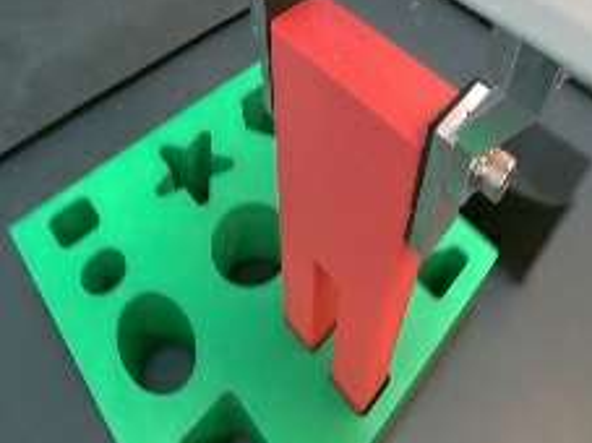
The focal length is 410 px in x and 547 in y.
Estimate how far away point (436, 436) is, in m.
0.263
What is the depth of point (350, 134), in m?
0.123
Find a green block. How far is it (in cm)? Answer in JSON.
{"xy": [152, 248], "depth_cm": 25.8}
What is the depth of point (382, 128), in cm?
11.3
